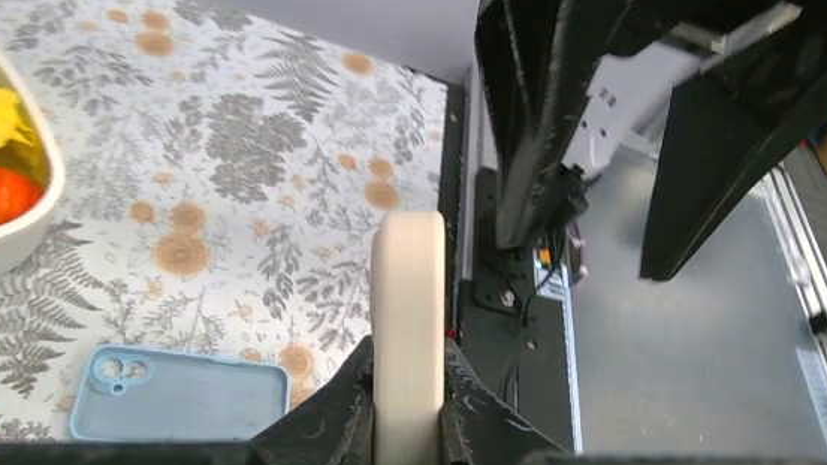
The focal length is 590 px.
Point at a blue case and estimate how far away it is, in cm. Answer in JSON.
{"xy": [141, 393], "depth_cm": 43.8}
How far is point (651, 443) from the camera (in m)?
0.578
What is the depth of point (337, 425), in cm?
8.8
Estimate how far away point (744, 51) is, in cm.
18.2
